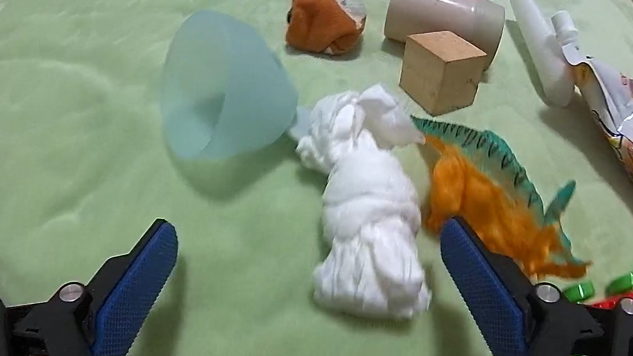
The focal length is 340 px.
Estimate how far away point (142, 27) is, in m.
0.234
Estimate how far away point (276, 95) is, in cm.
14.2
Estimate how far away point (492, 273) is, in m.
0.076
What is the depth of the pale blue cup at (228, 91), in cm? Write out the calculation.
True size: about 5.8 cm
Edges: (228, 15), (228, 157)
Size in the image = 157 - 15 = 142 px
Distance from the camera = focal length * true size / size in the image = 340 * 5.8 / 142 = 13.9 cm
